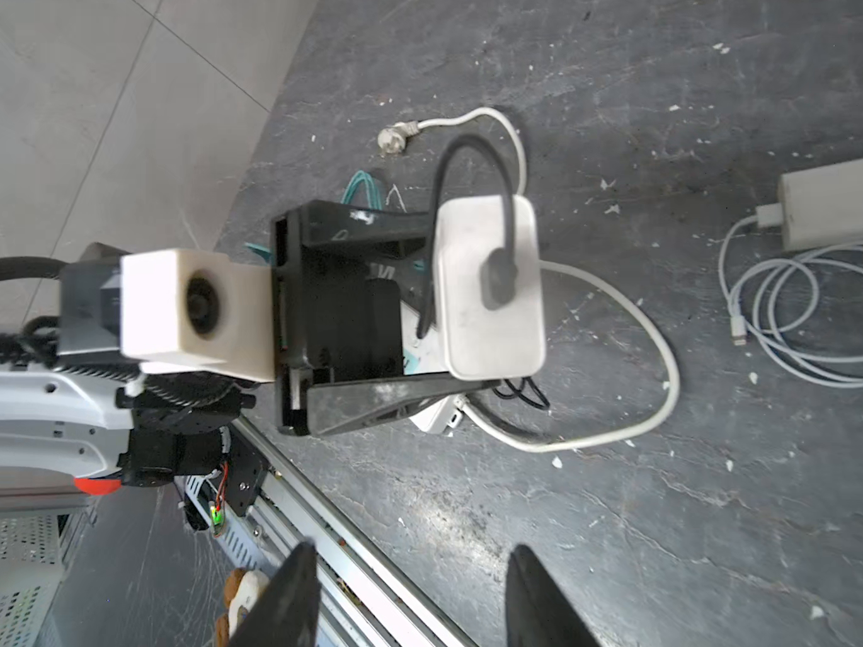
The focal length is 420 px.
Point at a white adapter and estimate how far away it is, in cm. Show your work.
Pixel: (856, 200)
Endpoints: (832, 164), (847, 243)
Span in pixels = sqrt((847 - 832)^2 + (243 - 164)^2) = 80 px
Physical span: about 4.7 cm
Distance = focal length * physical span / span in pixels = 420 * 4.7 / 80 = 24.7 cm
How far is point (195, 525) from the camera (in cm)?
55.9
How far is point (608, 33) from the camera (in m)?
0.40
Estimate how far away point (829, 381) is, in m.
0.26
